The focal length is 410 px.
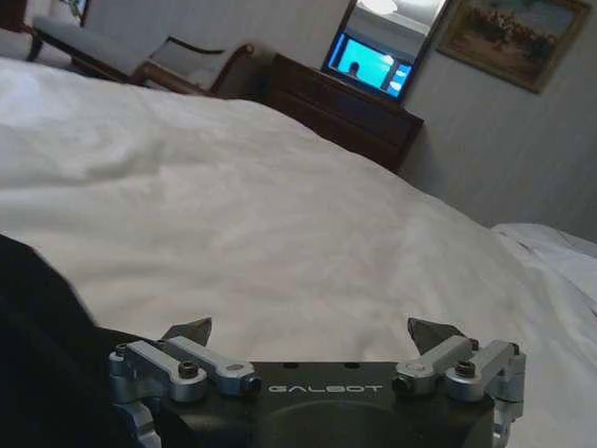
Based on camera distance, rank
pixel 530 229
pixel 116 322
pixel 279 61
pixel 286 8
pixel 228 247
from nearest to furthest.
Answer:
pixel 116 322 → pixel 228 247 → pixel 530 229 → pixel 279 61 → pixel 286 8

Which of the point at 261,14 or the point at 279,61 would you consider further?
the point at 261,14

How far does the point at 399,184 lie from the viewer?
1.27 metres

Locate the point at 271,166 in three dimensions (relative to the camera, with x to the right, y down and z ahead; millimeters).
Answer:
(-47, -98, 707)

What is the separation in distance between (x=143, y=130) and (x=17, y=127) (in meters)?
0.15

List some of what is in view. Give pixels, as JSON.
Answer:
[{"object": "black clothes", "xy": [17, 343]}]

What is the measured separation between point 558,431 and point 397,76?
3212 mm

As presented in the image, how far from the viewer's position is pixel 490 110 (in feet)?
10.25

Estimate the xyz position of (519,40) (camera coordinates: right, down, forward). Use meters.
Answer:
(1.575, -1.310, 2.986)

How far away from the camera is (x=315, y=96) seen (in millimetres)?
2961

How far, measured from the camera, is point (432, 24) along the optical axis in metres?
3.10

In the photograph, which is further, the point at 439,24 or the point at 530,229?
the point at 439,24

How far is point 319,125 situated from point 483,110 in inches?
49.33

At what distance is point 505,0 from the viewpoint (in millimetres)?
2962

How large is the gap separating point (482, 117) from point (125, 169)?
10.566ft

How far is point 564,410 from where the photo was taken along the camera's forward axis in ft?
1.27

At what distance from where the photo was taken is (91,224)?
31.3cm

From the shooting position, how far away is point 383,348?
360 millimetres
